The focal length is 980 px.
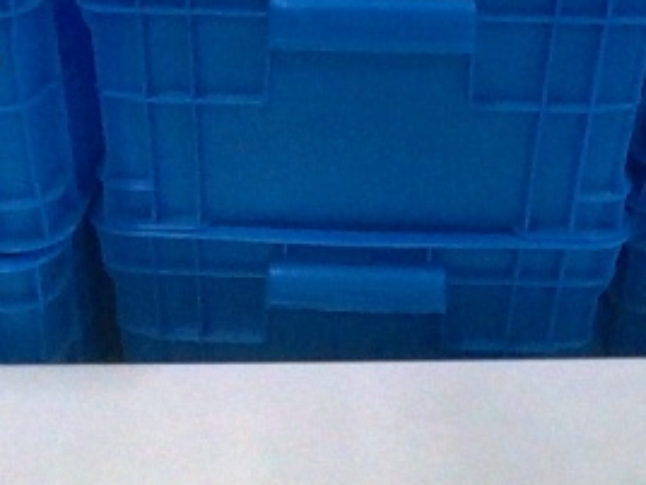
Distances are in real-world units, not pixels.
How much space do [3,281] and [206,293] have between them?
0.118 meters

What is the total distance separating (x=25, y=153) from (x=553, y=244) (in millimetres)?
293

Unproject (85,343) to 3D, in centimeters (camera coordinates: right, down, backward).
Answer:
(-14.6, 6.3, -59.9)

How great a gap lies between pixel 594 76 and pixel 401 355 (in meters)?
0.201

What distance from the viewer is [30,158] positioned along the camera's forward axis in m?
0.504

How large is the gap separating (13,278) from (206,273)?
0.362ft

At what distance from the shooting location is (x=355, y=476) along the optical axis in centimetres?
46.5

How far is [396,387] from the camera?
0.521 m

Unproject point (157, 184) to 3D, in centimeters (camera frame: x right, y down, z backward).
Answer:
(-9.3, -3.2, -55.2)

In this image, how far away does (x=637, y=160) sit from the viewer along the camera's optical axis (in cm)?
59.8

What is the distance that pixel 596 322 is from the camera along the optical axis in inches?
25.53

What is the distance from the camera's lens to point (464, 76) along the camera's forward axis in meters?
0.515

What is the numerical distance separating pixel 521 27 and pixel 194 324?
260mm

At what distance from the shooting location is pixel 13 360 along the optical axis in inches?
21.86

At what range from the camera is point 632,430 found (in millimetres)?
495

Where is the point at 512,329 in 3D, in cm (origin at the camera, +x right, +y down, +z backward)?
(11.4, 5.3, -59.3)

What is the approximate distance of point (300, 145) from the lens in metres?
0.537

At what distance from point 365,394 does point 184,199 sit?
5.95 inches

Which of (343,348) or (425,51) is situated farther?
(343,348)
